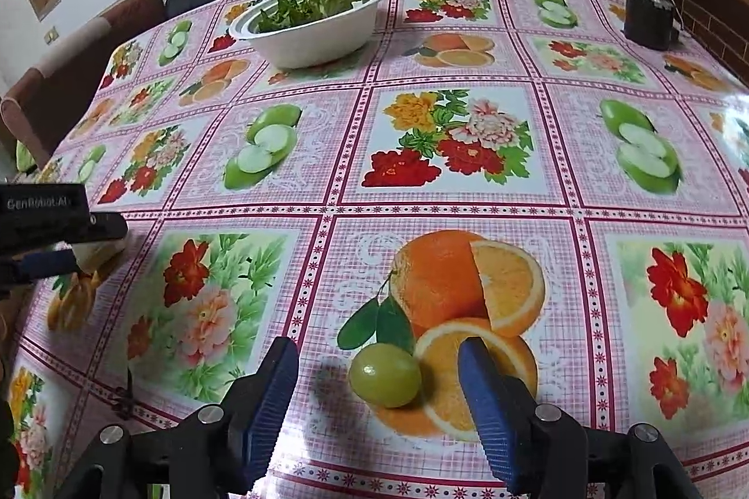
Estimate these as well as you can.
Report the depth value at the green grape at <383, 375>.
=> about 0.112 meters
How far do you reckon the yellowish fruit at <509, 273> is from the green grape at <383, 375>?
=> about 0.069 meters
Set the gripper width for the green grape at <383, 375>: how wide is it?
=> about 0.024 meters
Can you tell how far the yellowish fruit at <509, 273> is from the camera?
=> about 0.142 meters
